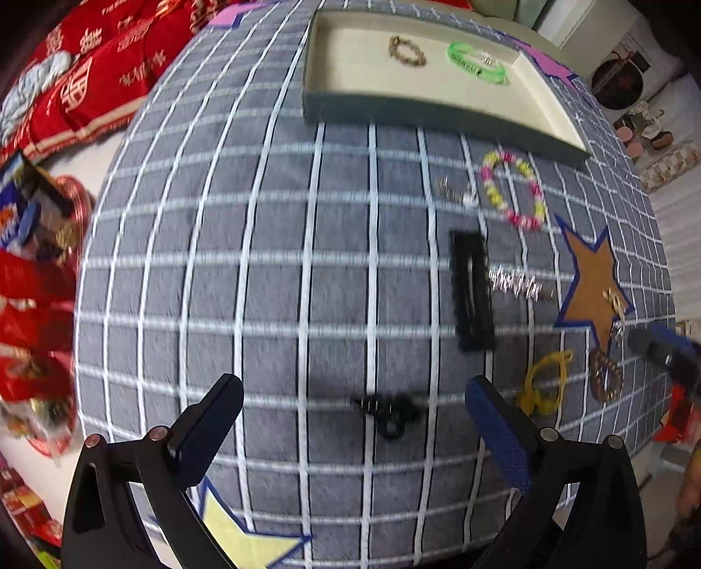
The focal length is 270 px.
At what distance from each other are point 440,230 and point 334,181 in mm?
78

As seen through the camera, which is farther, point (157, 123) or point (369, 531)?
point (157, 123)

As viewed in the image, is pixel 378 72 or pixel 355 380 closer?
pixel 355 380

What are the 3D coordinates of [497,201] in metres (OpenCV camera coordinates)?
(0.107, -0.074, 0.173)

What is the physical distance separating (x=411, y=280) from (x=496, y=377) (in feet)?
0.286

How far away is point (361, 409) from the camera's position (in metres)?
0.148

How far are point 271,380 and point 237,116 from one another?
0.681 feet

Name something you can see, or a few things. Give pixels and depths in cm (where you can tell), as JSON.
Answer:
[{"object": "black rectangular clip", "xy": [471, 290], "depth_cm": 16.2}, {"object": "pink-and-yellow bead bracelet", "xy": [515, 190]}, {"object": "glittery silver clip", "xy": [517, 282], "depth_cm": 16.8}, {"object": "cream tray", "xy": [394, 109], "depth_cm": 16.1}, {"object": "small black hair tie", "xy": [389, 412]}, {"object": "brown bead bracelet", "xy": [407, 51]}]

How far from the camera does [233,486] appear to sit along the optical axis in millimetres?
132

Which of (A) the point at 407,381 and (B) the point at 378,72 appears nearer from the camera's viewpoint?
(A) the point at 407,381

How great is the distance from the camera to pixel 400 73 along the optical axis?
0.629 feet

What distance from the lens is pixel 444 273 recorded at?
6.48 inches

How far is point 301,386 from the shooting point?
14.8cm

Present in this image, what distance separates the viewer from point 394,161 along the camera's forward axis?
0.575 feet

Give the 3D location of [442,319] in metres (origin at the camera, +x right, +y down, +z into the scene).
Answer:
(0.055, 0.012, 0.160)

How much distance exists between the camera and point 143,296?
0.145m

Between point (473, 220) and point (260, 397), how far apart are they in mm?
181

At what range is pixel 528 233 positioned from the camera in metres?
0.177
